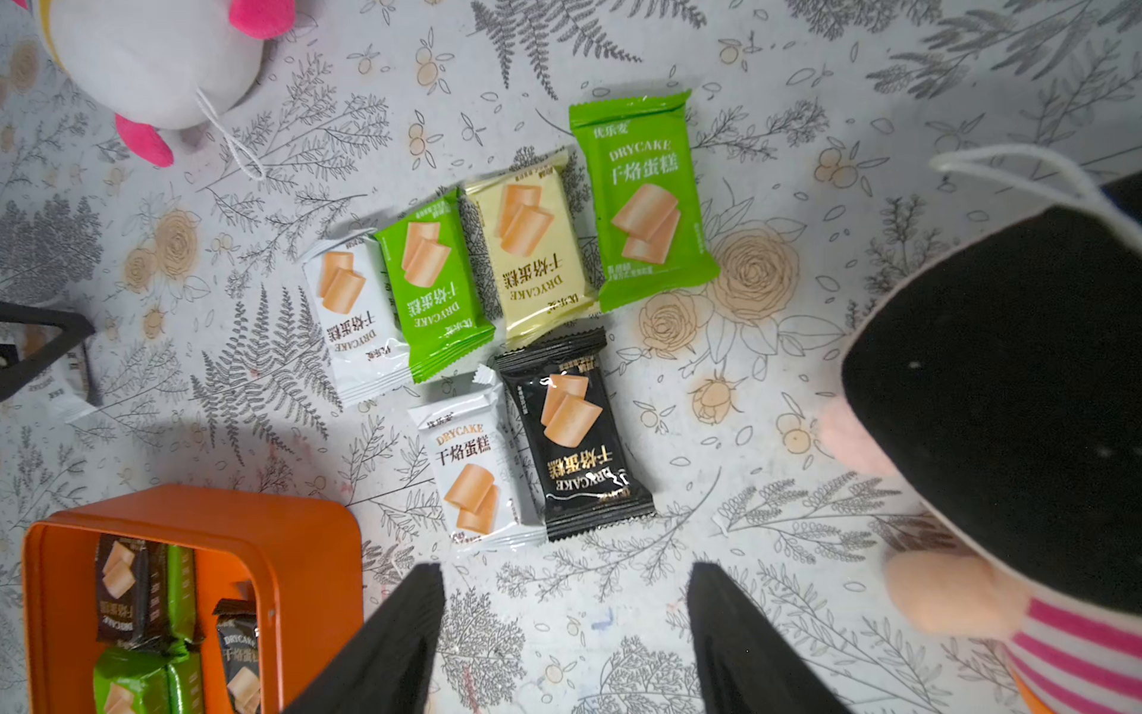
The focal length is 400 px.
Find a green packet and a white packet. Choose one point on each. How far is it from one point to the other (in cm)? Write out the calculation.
Green packet: pixel (632, 137), depth ≈ 17.4 cm
White packet: pixel (485, 497), depth ≈ 19.9 cm
Offset across the image ≈ 16.8 cm
Depth offset = 19.9 − 17.4 = 2.5 cm
Distance = √(offset across the image² + depth offset²) = √(16.8² + 2.5²) = 17.0 cm
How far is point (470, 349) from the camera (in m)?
0.197
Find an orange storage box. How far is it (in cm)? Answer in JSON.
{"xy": [275, 541], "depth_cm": 19.7}
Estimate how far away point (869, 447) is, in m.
0.139
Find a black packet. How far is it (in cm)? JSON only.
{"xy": [592, 494], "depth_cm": 18.4}
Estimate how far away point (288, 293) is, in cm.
24.8
